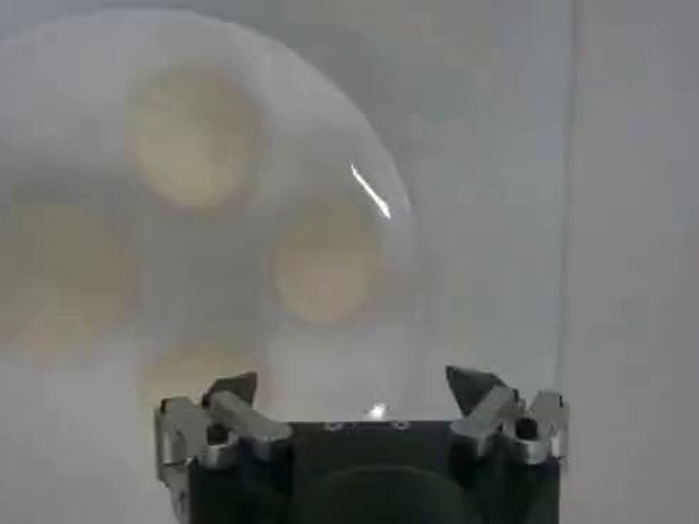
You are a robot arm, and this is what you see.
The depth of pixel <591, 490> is 17.4 inches.
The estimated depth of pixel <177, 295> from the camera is 11.5 inches.
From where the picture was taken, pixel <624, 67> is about 19.4 inches away.
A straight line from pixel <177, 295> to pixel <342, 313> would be 4.6 inches long.
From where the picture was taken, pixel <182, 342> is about 11.6 inches away.
